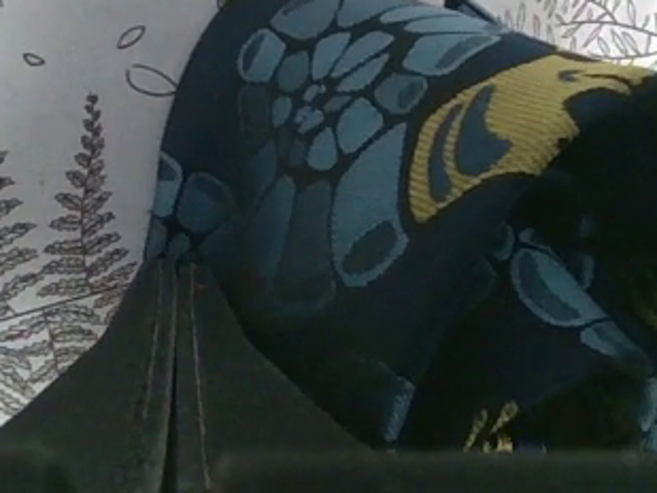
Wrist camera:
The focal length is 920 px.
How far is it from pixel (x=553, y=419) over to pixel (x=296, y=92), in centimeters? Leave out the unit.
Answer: 5.6
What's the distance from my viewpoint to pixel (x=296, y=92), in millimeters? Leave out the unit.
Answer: 129
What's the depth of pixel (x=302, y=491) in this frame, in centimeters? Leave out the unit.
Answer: 3.5
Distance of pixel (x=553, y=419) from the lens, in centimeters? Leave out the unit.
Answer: 12.8
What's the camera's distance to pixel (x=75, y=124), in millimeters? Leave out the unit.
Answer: 133
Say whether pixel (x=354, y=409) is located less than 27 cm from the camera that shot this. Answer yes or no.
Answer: Yes
